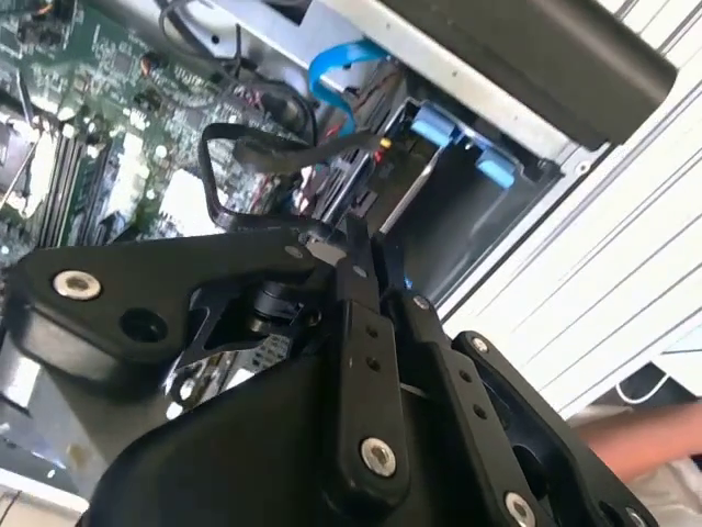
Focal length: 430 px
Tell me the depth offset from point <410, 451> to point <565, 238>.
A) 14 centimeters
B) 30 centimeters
B) 30 centimeters
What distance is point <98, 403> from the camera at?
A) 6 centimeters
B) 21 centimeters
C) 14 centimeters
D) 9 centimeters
A) 6 centimeters
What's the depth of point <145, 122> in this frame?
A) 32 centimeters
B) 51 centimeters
A) 32 centimeters
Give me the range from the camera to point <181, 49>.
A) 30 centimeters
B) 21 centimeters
A) 30 centimeters
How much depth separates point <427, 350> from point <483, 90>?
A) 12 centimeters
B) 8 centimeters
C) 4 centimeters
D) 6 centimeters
D) 6 centimeters
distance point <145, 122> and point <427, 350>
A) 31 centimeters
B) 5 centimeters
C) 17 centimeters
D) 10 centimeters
A) 31 centimeters
